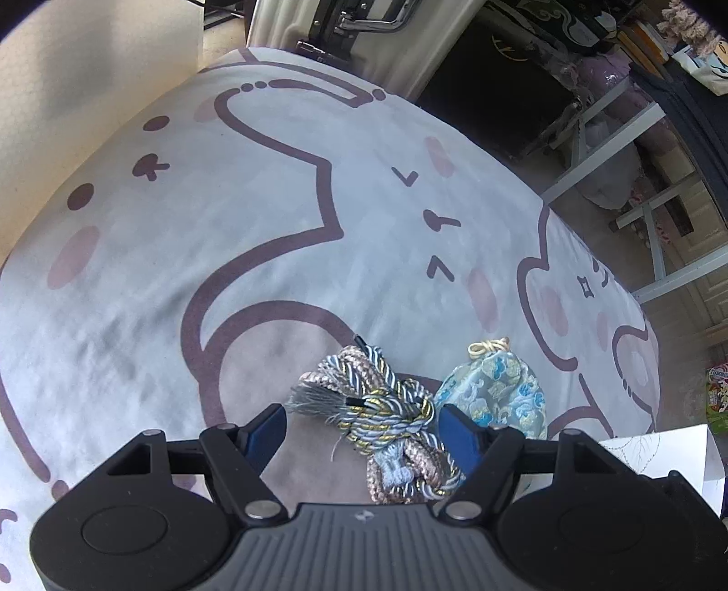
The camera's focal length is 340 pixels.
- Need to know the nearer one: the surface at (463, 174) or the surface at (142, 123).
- The surface at (142, 123).
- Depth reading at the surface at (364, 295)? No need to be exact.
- 21 centimetres.
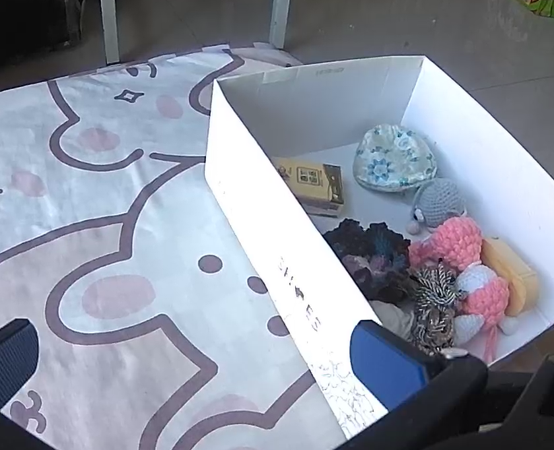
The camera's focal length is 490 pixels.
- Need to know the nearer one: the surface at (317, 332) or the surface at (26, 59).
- The surface at (317, 332).
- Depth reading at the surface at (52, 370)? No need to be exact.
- 35 centimetres.
